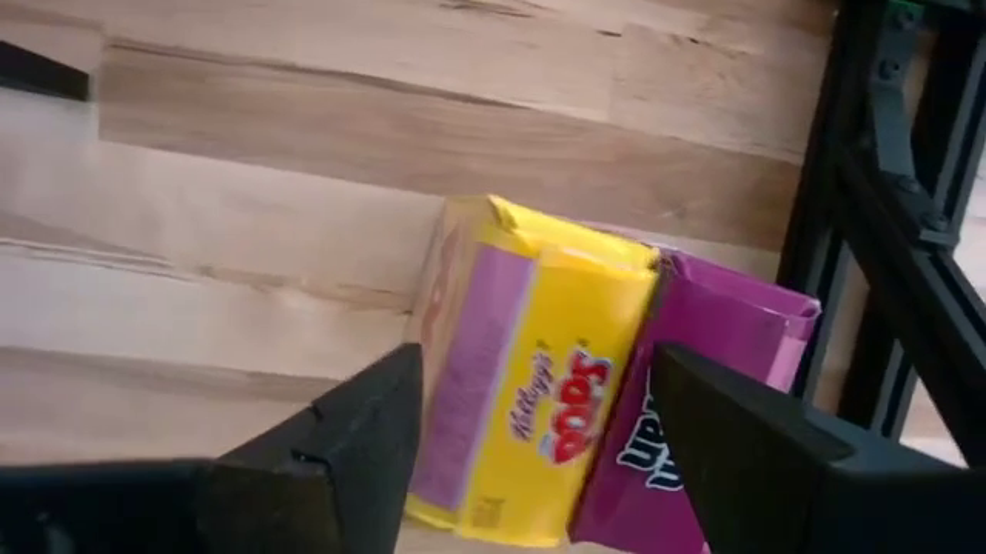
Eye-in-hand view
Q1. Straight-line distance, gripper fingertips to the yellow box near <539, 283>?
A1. 2.0 centimetres

